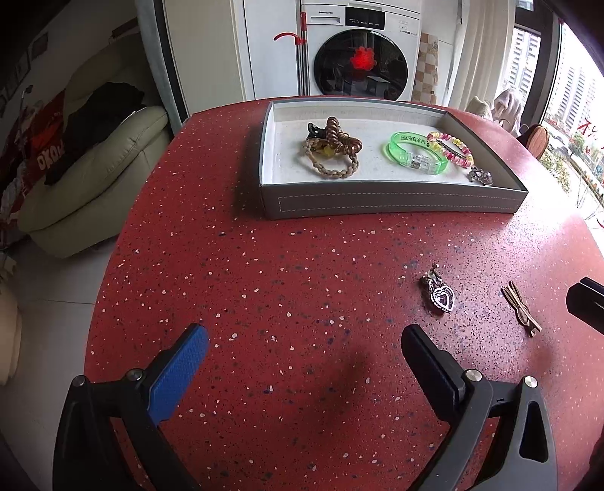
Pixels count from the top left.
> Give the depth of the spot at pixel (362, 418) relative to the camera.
About 10.6 centimetres.
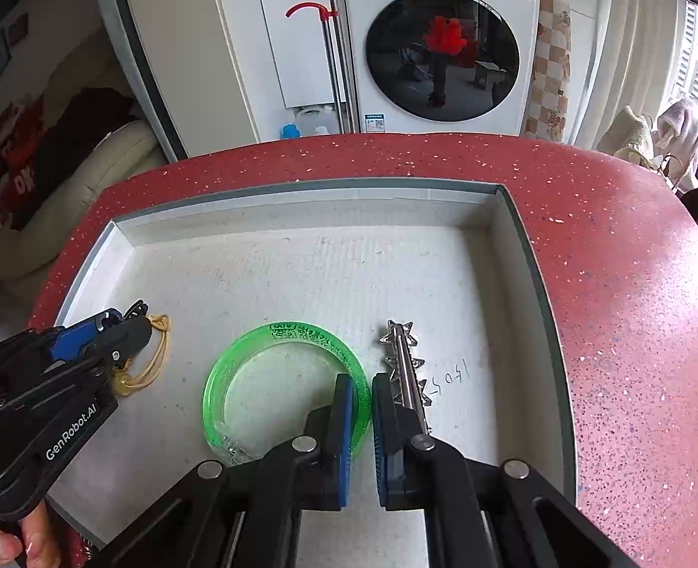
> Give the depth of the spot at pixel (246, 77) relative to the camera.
About 66.5 centimetres.
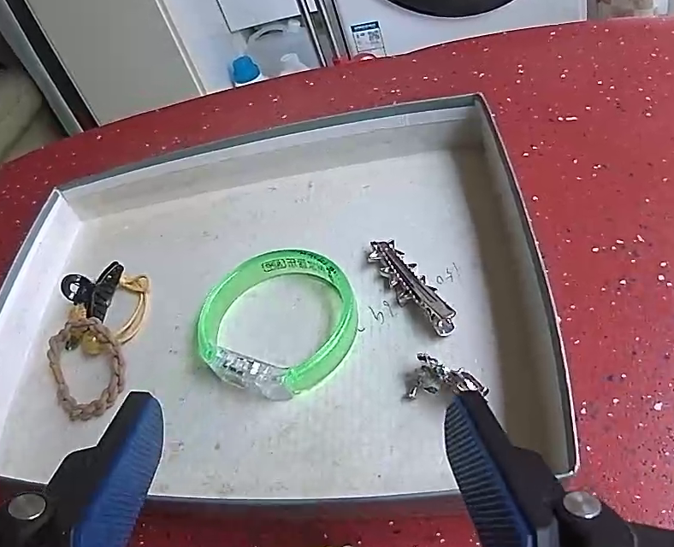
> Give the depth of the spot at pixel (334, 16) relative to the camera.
About 110.4 centimetres.
